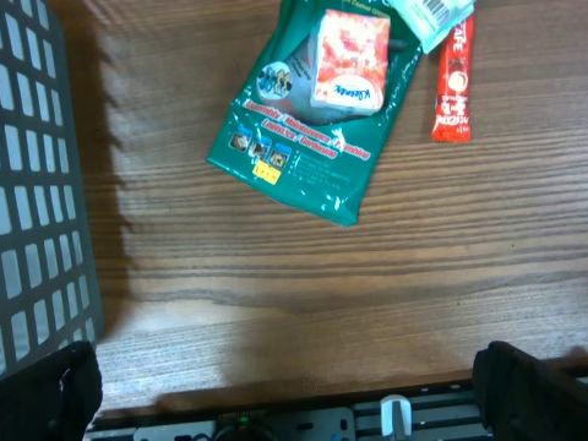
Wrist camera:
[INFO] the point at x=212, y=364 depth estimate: 37.6 cm
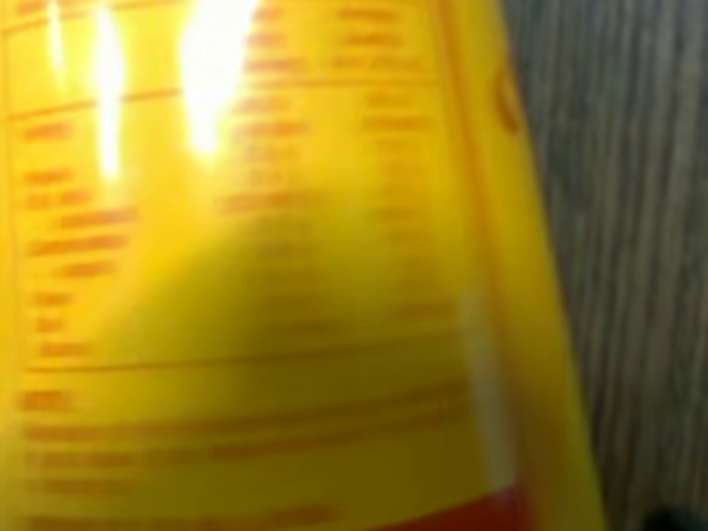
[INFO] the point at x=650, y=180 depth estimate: 9.0 cm
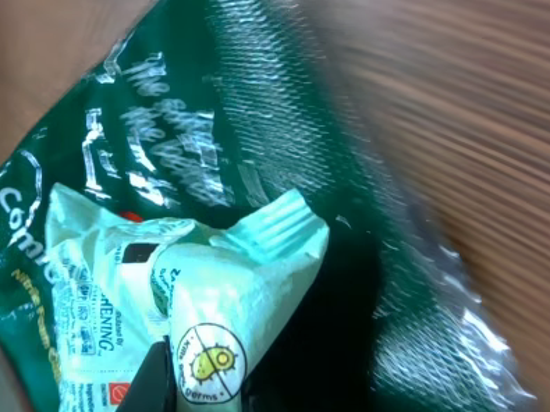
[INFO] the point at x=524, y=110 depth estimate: 9.7 cm
